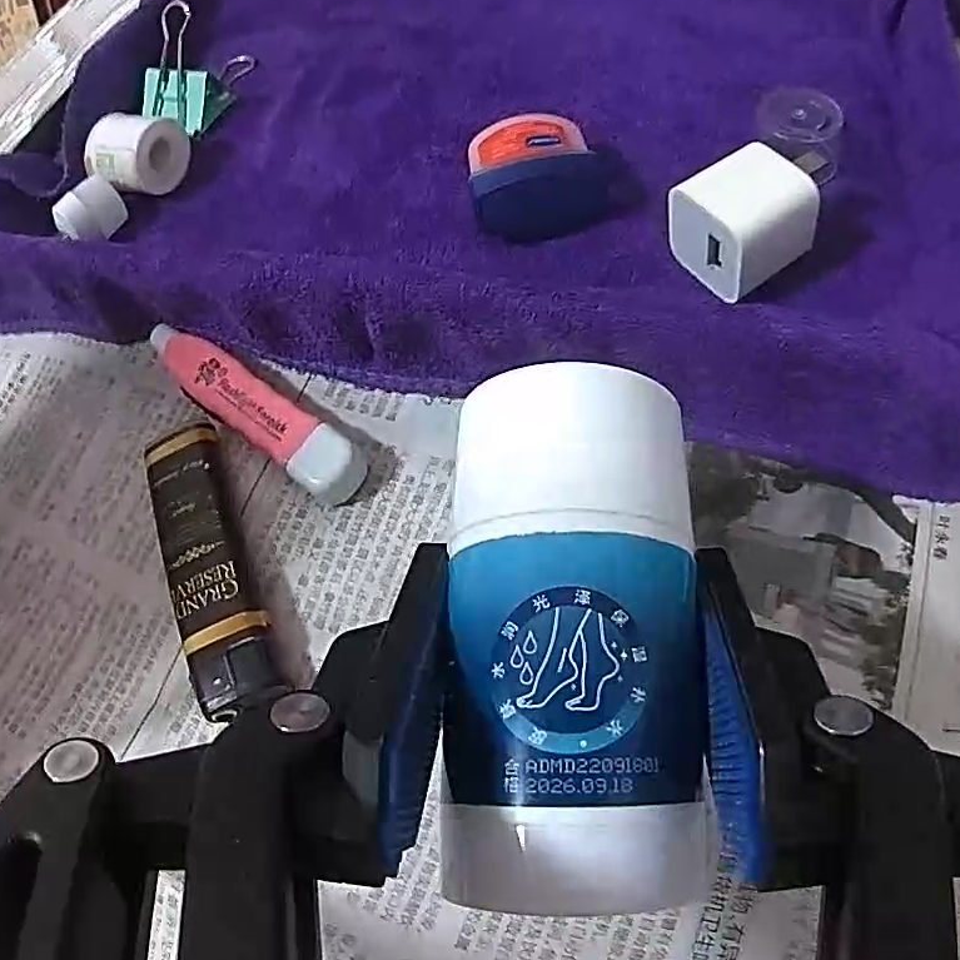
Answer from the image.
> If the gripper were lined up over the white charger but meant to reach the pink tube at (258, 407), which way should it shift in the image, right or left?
left
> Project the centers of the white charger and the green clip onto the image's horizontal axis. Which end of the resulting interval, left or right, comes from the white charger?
right
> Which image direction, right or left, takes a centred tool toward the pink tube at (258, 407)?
left
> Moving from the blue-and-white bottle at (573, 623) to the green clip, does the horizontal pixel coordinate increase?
no
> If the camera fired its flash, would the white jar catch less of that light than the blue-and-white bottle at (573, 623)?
yes
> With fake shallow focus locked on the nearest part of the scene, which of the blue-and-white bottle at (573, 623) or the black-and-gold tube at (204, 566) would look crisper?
the blue-and-white bottle
